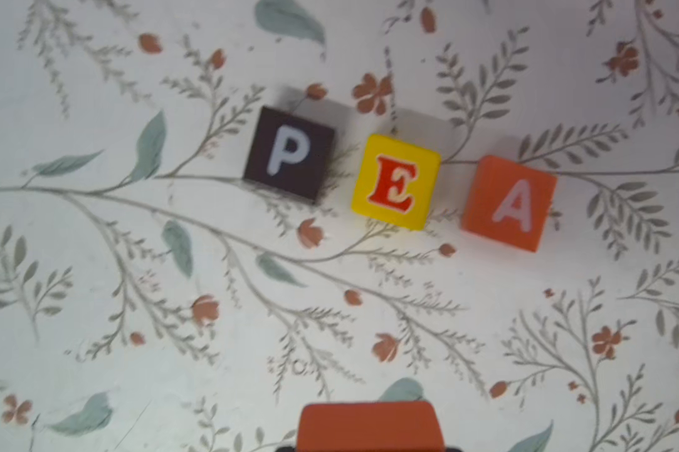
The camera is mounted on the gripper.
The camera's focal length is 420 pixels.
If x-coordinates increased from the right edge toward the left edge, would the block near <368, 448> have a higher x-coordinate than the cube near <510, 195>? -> yes
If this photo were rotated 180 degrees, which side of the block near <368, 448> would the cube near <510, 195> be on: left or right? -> left
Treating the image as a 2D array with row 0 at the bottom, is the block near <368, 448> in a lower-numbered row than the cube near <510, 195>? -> yes
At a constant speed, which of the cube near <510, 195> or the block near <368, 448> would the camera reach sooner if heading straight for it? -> the block
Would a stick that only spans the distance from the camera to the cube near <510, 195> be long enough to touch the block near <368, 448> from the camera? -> yes
